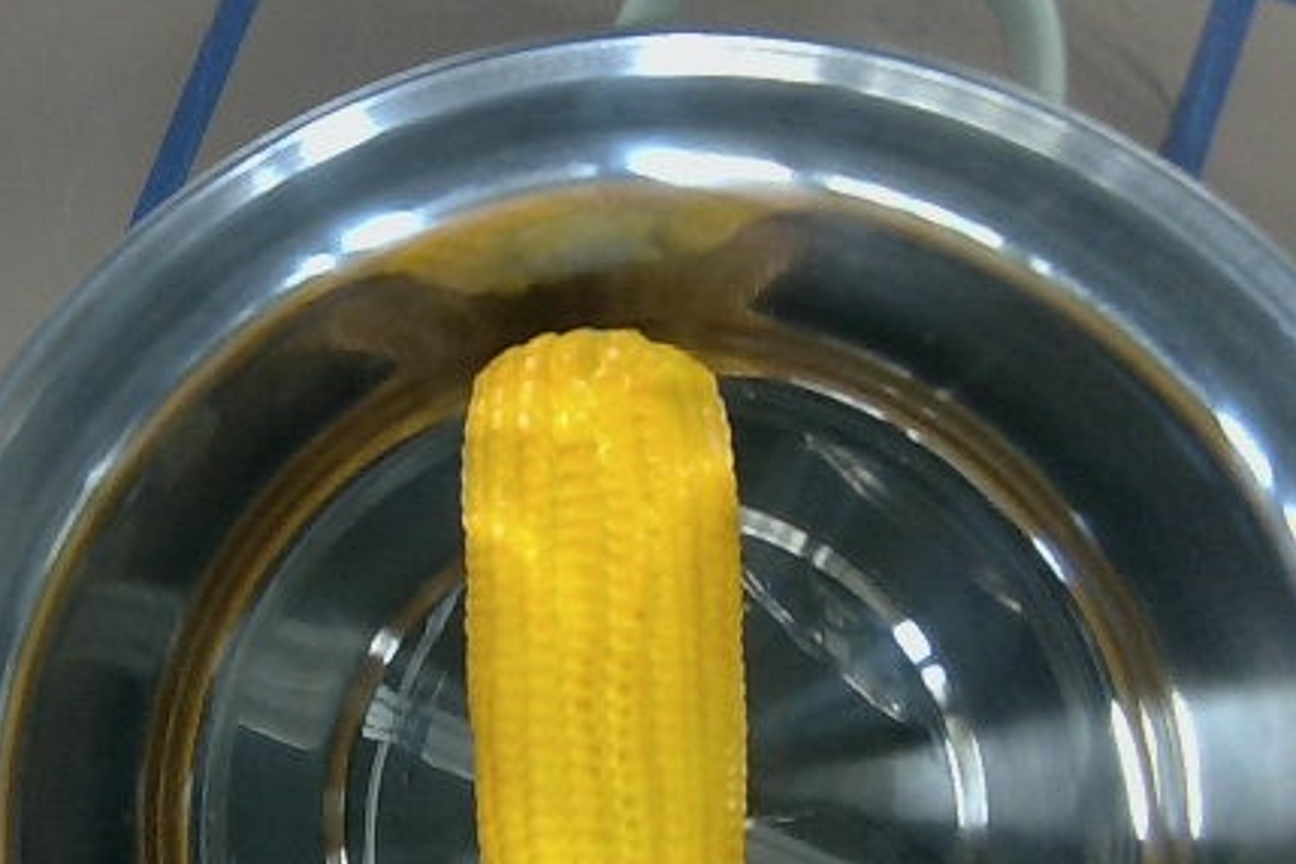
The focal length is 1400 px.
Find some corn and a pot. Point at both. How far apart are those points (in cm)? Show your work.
Corn: pixel (599, 499), depth ≈ 23.6 cm
Pot: pixel (1083, 499), depth ≈ 23.9 cm
Difference across the image ≈ 8.3 cm
Depth difference = 23.9 − 23.6 = 0.3 cm
Distance = √(difference across the image² + depth difference²) = √(8.3² + 0.3²) = 8.3 cm
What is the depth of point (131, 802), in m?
0.262
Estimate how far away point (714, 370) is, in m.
0.261
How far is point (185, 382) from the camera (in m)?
0.225
